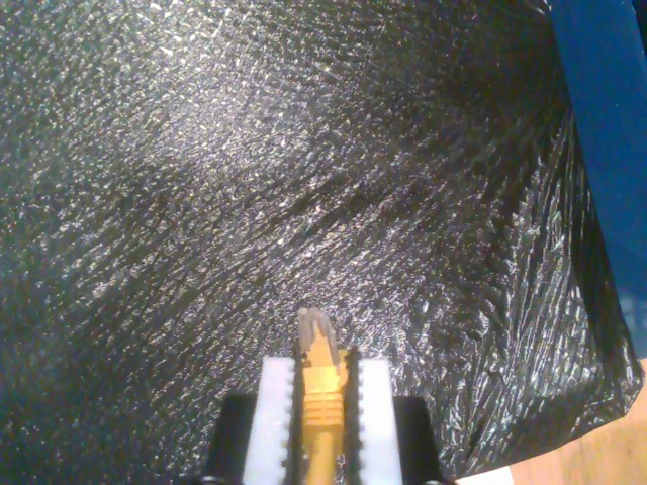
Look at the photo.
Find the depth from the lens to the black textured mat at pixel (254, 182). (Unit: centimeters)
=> 34.5
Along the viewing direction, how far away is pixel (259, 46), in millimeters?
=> 348
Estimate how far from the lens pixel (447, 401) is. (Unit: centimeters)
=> 35.0
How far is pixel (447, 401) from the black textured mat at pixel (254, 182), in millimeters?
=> 165
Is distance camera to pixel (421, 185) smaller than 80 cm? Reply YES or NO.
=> YES.
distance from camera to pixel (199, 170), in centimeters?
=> 34.0
